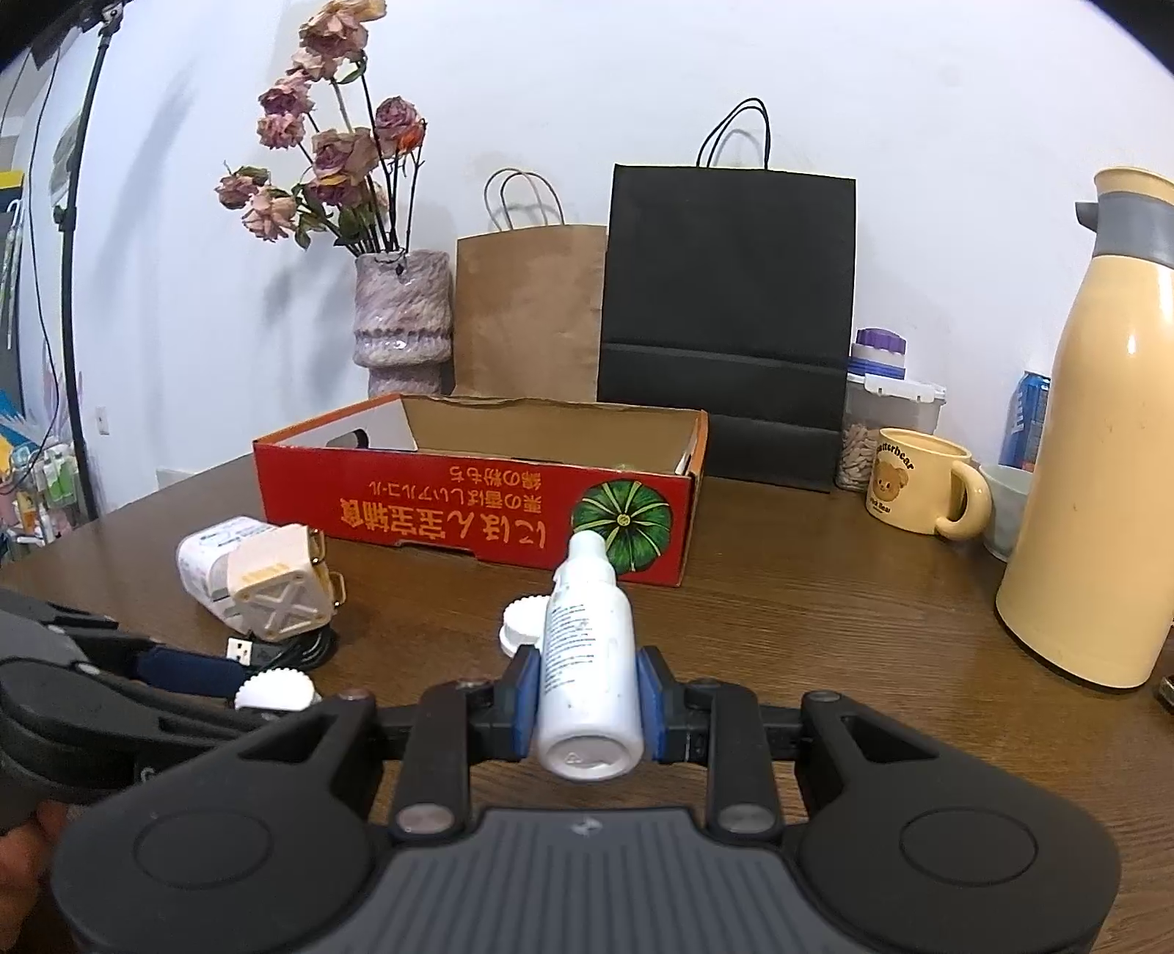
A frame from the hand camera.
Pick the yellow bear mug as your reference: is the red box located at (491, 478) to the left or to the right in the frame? left
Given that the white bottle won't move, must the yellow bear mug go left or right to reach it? left
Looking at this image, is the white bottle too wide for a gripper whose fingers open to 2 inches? no
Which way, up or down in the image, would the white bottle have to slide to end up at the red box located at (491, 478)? up
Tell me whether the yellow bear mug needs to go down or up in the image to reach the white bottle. down
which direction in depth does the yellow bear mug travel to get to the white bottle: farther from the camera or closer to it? closer
